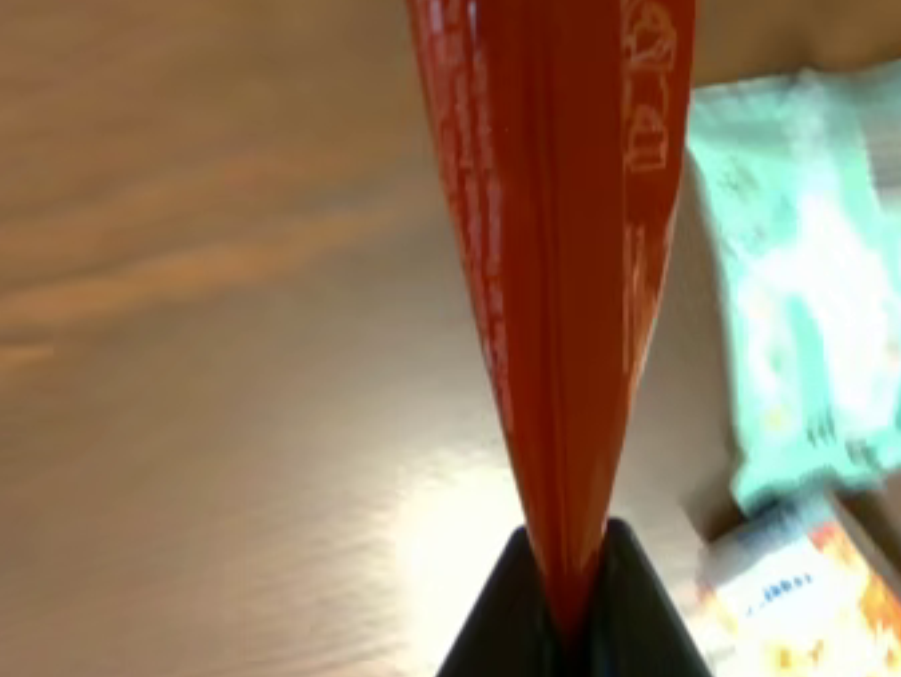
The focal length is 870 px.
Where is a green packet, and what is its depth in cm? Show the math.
Pixel: (824, 151)
Endpoints: (824, 75), (859, 488)
Size in the image = sqrt((859 - 824)**2 + (488 - 75)**2) = 414 px
Real size ~ 13.3 cm
Distance = focal length * real size / size in the image = 870 * 13.3 / 414 = 27.9 cm
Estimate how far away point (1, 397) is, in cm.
31.4
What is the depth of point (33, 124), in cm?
29.3
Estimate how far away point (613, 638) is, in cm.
6.8
